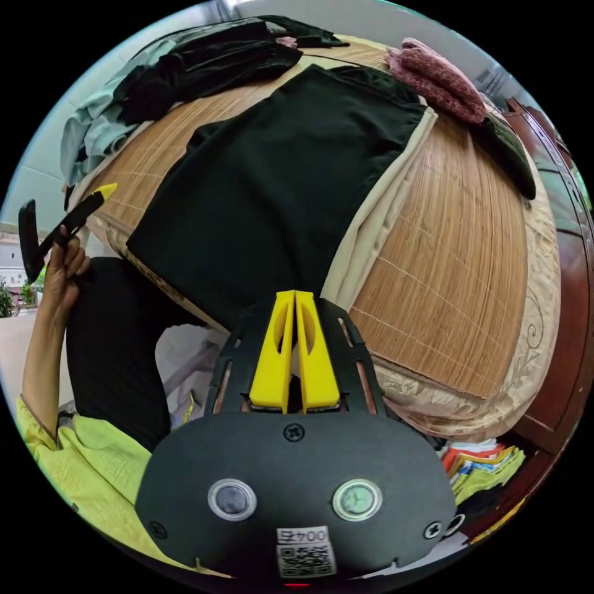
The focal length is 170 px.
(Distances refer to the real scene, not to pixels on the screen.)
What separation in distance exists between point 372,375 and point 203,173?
0.252 meters

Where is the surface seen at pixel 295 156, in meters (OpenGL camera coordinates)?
(0.000, 0.164, -0.160)

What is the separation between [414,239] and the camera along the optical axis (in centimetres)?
16.3

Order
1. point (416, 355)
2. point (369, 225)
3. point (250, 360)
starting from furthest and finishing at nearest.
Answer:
point (416, 355) → point (369, 225) → point (250, 360)

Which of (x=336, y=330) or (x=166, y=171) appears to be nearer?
(x=336, y=330)

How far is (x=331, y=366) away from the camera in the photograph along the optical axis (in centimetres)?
7.1

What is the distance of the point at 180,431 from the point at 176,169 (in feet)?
0.859

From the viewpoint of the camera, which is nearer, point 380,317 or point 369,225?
point 369,225

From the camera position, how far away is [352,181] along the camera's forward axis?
0.521 ft

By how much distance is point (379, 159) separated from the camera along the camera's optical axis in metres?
0.156

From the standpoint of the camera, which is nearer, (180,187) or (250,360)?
(250,360)

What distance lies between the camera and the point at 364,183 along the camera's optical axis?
15.8 cm

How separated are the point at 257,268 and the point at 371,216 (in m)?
0.114

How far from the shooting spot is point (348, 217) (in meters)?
0.161

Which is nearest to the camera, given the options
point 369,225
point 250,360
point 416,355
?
point 250,360

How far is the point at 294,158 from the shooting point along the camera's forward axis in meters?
0.160

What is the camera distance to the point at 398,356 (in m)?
0.163

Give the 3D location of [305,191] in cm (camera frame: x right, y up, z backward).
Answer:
(1.1, 11.3, -16.1)

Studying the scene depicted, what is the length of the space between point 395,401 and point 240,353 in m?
0.219

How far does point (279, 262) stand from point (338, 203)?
88mm

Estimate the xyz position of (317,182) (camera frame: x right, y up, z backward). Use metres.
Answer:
(0.023, 0.125, -0.160)

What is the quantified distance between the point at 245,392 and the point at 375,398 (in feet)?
0.170

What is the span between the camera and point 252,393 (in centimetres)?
6.0
